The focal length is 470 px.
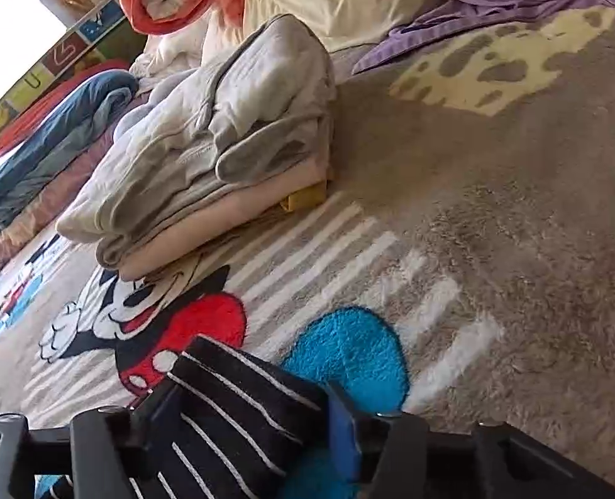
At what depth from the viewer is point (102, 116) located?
108.3 centimetres

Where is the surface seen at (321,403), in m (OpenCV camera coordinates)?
(0.005, 0.043, 0.127)

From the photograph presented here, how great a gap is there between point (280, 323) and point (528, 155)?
0.127 meters

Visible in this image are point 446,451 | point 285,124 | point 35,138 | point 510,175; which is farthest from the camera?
point 35,138

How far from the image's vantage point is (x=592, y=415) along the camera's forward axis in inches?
3.69

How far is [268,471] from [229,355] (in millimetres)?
49

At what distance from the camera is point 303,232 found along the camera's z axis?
0.788 ft

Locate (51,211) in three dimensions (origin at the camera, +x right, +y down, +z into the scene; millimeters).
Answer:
(-641, -105, 1056)

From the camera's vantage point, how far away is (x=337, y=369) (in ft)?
0.509

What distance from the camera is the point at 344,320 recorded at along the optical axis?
6.75 inches

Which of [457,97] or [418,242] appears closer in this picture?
[418,242]

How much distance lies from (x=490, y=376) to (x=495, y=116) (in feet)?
0.464

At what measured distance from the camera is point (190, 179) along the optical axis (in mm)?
290

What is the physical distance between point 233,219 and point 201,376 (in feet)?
0.423

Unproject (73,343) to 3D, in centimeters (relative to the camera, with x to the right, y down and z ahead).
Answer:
(-18.0, 7.2, 32.6)

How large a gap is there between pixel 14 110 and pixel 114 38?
0.431m

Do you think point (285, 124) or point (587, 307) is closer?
point (587, 307)

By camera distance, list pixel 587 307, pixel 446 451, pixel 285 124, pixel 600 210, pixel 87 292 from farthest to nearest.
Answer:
pixel 87 292
pixel 285 124
pixel 600 210
pixel 587 307
pixel 446 451

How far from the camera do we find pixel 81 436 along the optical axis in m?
0.076

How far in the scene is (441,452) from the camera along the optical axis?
79 mm

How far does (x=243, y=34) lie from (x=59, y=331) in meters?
0.471

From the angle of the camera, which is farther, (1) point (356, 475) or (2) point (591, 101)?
(2) point (591, 101)

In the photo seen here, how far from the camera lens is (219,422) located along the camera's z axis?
0.138m
